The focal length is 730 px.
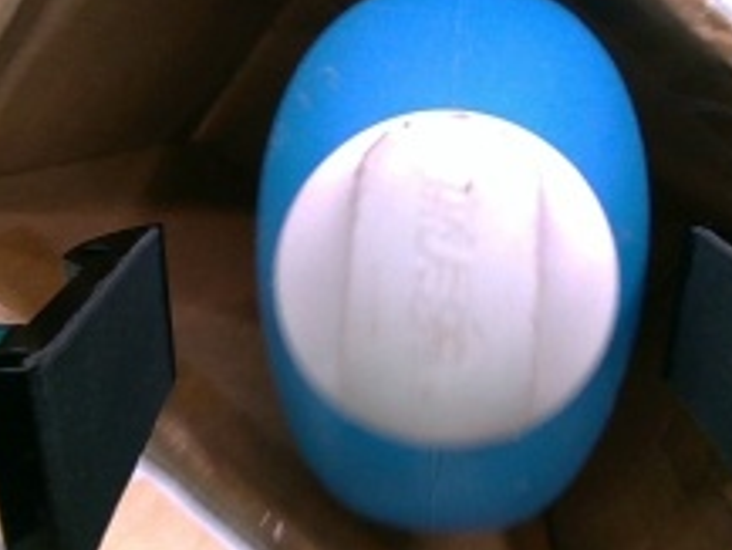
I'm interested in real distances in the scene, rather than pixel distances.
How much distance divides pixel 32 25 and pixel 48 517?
7.2 centimetres

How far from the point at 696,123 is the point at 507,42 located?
0.04 metres

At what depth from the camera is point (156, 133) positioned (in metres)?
0.21

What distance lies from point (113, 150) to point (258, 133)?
77 millimetres

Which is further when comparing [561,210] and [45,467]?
[561,210]

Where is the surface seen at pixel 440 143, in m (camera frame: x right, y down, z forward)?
(0.010, -0.017, 0.095)

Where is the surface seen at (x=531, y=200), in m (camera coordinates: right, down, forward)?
(0.022, -0.010, 0.096)

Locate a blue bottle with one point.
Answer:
(453, 258)

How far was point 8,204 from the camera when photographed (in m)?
0.13

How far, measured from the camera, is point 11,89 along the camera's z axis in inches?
4.51

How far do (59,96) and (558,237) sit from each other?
0.10 meters

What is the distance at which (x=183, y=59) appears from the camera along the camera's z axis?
190 millimetres

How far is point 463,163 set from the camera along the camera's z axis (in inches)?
3.75

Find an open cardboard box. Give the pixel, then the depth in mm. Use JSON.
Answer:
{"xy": [32, 69], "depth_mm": 116}

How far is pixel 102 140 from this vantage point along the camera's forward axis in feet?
0.57

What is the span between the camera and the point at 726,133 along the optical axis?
0.376 feet

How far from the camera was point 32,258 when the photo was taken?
4.94 inches
